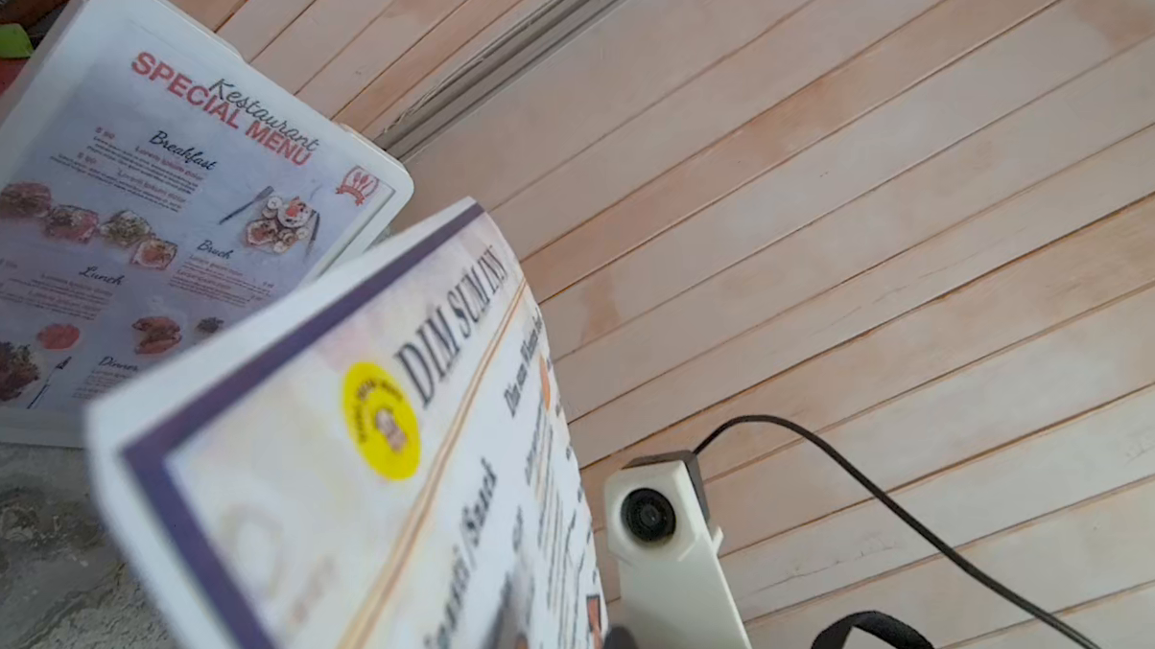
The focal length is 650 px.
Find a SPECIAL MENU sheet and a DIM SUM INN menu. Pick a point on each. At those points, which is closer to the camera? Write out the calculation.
SPECIAL MENU sheet: at (171, 208), depth ≈ 27.6 cm
DIM SUM INN menu: at (338, 479), depth ≈ 7.0 cm
Depths: 7.0 < 27.6
Closer: DIM SUM INN menu
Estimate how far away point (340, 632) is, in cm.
6.0
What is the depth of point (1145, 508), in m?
0.559
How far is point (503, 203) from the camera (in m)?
0.767
